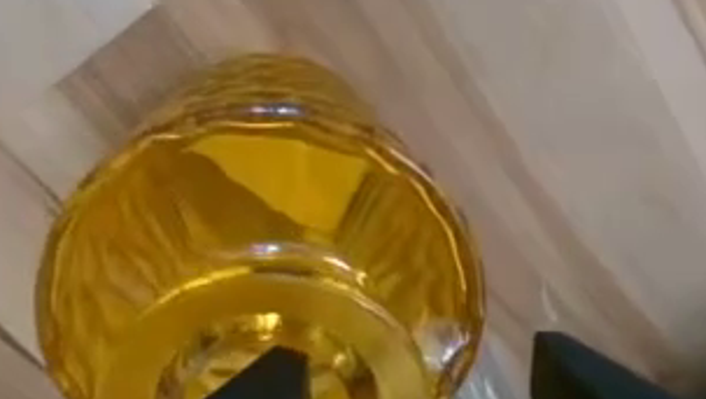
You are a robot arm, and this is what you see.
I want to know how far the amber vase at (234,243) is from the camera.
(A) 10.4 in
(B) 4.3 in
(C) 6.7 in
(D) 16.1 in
(B) 4.3 in
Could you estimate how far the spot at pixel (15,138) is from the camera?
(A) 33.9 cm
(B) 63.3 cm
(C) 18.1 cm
(C) 18.1 cm
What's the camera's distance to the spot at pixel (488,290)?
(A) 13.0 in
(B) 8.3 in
(B) 8.3 in
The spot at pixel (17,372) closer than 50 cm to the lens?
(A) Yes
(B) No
(A) Yes
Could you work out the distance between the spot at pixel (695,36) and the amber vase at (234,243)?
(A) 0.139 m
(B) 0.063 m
(A) 0.139 m
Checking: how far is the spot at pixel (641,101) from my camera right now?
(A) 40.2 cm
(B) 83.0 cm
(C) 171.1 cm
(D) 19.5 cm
(D) 19.5 cm
